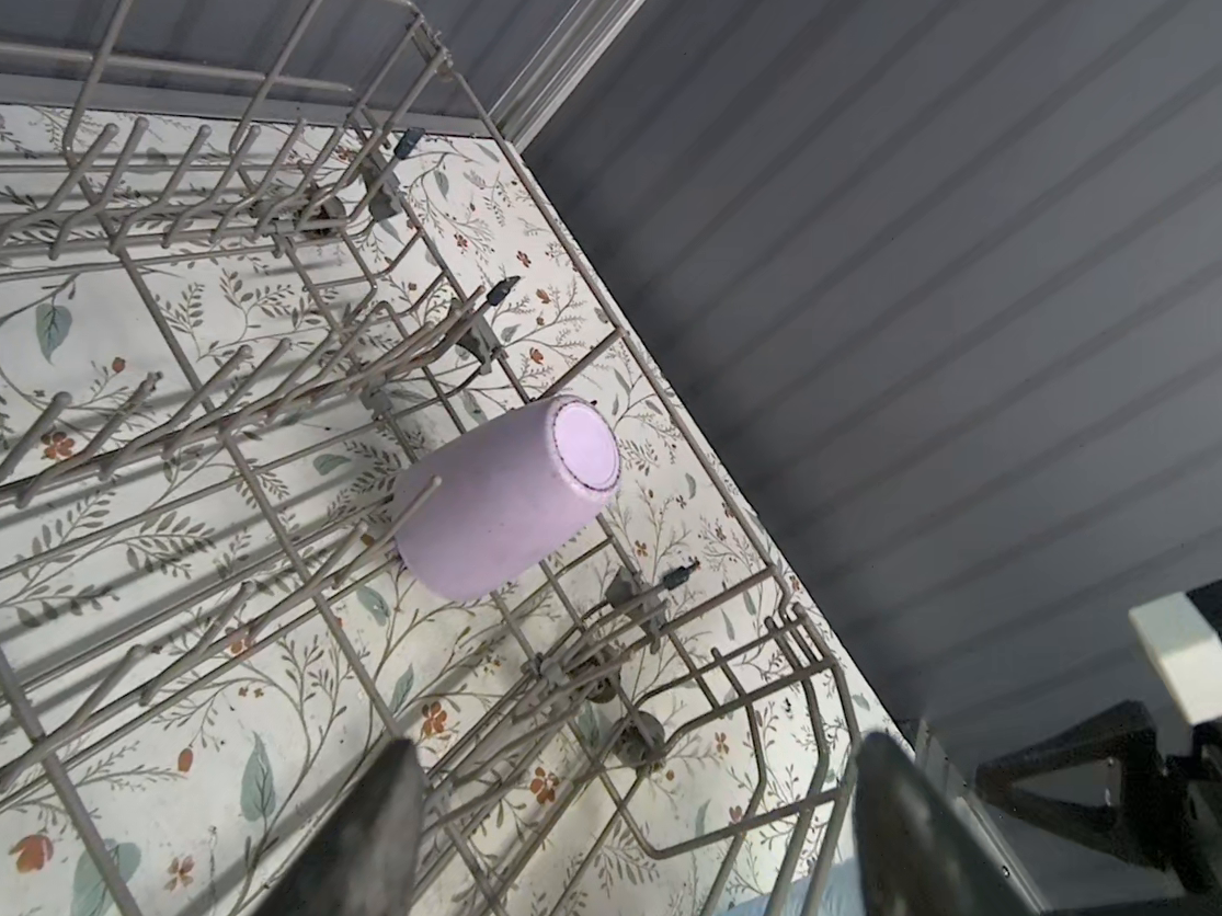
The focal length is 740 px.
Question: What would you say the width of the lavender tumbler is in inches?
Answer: 2.7 in

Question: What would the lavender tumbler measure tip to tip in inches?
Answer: 4.7 in

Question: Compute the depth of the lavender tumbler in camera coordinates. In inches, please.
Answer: 13.3 in

